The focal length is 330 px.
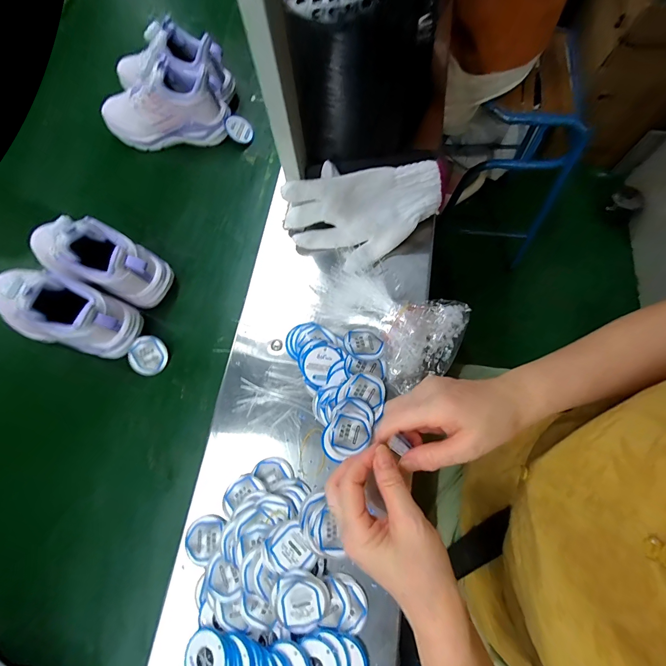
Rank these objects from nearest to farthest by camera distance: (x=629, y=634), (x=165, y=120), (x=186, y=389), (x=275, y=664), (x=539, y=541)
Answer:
(x=629, y=634), (x=539, y=541), (x=275, y=664), (x=186, y=389), (x=165, y=120)

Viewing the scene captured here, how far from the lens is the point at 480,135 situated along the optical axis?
3.921 feet

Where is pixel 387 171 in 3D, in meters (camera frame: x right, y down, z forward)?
(0.066, -0.197, 0.409)

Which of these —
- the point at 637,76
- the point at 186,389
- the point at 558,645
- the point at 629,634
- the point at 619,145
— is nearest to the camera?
the point at 629,634

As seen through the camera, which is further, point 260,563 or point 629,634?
point 260,563

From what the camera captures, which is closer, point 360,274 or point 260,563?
point 260,563

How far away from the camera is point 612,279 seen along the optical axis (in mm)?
1376

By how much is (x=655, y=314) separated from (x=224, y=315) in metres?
0.46

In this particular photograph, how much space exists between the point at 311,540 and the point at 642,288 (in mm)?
1751

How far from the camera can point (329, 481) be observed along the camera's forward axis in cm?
28.6

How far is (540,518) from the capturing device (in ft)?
0.86

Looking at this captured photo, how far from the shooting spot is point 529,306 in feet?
4.55

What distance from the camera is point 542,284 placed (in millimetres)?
1387

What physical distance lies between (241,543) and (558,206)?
5.267ft

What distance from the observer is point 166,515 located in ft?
1.30

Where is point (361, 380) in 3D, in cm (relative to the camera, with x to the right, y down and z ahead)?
(3.2, 5.4, 37.8)

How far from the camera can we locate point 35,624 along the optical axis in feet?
1.20

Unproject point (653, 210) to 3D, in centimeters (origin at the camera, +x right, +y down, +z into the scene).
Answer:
(121.4, -46.4, 126.7)

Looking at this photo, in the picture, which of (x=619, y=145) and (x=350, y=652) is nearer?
(x=350, y=652)

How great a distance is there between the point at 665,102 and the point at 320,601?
166.8 cm

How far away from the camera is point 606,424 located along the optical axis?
258mm

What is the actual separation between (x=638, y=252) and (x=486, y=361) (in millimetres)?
811

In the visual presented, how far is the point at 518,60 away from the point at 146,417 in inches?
43.80
